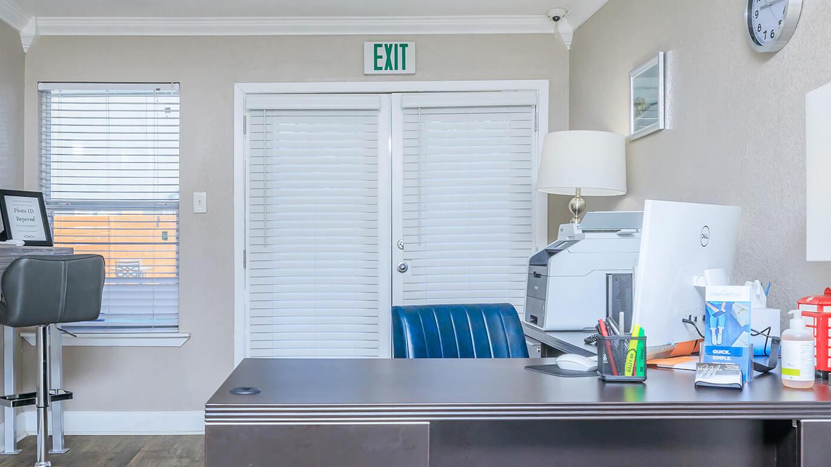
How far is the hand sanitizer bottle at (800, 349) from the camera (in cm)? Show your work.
Endpoints: (798, 310), (797, 388)
True span ≈ 17.1 cm
Span in the image = √((798 - 797)² + (388 - 310)²) = 78 px
Focal length ≈ 770 px
Distance = focal length × true span / span in the image = 770 × 17.1 / 78 = 168.8 cm
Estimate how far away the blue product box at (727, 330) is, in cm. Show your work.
Endpoints: (728, 285), (722, 387)
True span ≈ 23.2 cm
Span in the image = √((728 - 722)² + (387 - 285)²) = 102 px
Distance = focal length × true span / span in the image = 770 × 23.2 / 102 = 175.1 cm
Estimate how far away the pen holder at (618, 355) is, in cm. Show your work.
Endpoints: (597, 358), (645, 358)
True span ≈ 11.1 cm
Span in the image = 645 - 597 = 48 px
Distance = focal length × true span / span in the image = 770 × 11.1 / 48 = 178.1 cm
